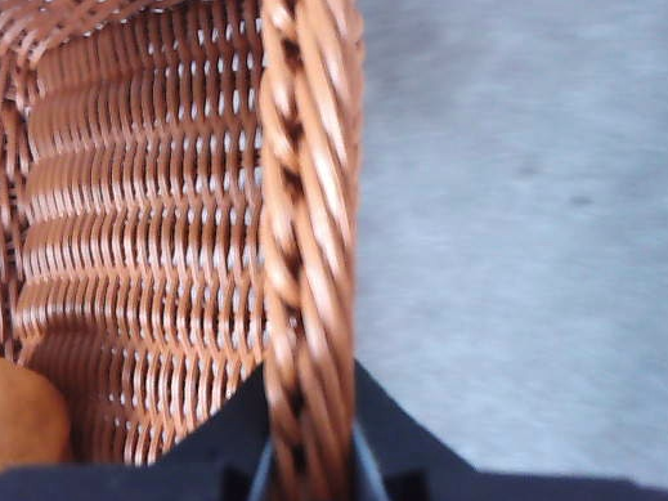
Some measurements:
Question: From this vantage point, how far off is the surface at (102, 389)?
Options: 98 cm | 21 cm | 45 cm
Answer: 21 cm

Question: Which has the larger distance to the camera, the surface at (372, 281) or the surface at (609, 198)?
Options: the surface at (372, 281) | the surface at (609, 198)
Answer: the surface at (372, 281)

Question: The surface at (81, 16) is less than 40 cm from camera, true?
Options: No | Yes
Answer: Yes

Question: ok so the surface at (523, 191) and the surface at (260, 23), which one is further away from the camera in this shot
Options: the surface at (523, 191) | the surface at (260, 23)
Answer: the surface at (523, 191)

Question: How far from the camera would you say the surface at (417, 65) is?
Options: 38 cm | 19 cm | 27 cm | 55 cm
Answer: 27 cm

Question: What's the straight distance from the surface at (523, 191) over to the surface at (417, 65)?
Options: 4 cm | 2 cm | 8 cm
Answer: 8 cm

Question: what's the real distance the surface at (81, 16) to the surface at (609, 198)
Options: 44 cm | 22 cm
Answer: 22 cm

